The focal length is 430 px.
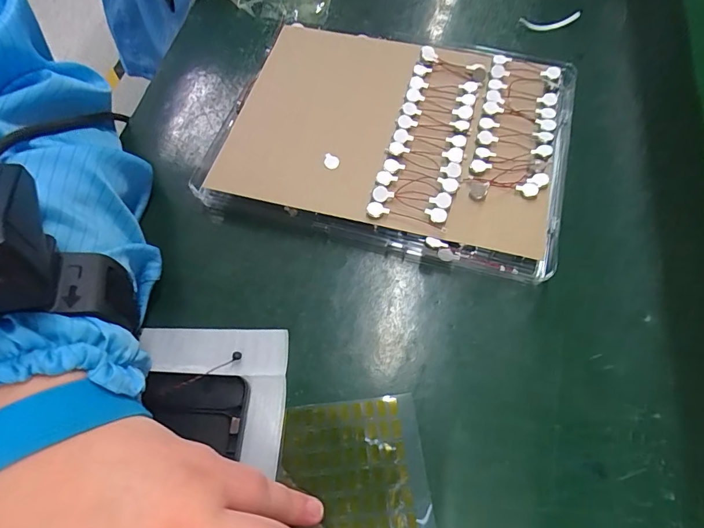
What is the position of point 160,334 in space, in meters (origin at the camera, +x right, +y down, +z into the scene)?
(-0.104, 0.038, 0.235)

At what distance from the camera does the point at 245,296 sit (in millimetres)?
245

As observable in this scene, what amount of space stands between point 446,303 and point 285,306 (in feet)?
0.295

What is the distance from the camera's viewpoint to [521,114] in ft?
0.899

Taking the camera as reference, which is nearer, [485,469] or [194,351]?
[485,469]

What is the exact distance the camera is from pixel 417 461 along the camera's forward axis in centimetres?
20.4

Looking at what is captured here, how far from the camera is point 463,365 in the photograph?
22.5 cm

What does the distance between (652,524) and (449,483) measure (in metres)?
0.087

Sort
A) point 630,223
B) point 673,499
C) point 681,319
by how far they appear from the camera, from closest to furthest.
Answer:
point 673,499, point 681,319, point 630,223

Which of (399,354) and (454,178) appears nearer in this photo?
(399,354)

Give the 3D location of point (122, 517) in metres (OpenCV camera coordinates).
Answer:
(-0.073, 0.080, 0.136)

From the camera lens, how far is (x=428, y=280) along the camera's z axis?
24.6 cm

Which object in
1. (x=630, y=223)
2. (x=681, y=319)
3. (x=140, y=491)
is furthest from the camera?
(x=630, y=223)

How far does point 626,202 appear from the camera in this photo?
0.854 feet

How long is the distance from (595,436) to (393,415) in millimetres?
96

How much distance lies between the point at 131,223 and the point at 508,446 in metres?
0.224

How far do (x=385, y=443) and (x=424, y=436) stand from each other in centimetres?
1.9

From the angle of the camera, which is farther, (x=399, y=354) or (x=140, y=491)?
(x=399, y=354)

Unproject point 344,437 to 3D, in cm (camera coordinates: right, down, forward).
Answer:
(-0.4, 8.5, 21.0)

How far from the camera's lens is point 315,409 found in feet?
0.709

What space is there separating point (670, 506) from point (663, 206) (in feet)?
0.539

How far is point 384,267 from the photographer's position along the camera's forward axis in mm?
251

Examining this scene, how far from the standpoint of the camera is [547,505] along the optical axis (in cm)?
19.4
